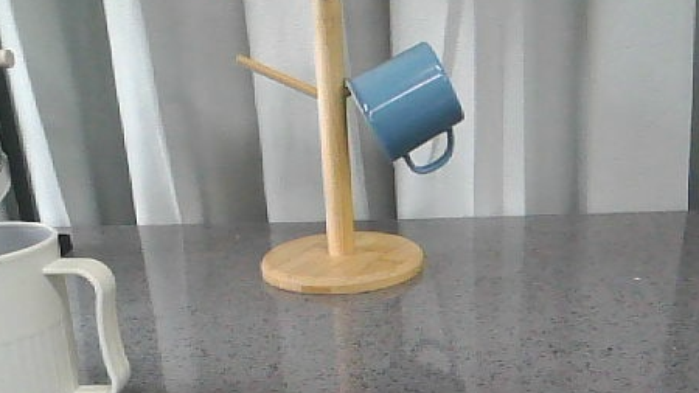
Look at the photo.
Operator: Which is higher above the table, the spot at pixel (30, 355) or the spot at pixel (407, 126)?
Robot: The spot at pixel (407, 126)
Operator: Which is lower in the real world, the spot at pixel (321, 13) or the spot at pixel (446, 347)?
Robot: The spot at pixel (446, 347)
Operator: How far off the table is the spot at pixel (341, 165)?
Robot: Around 8.3cm
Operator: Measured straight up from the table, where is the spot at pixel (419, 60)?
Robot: Around 15.7cm
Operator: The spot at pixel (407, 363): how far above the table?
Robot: Around 0.0cm
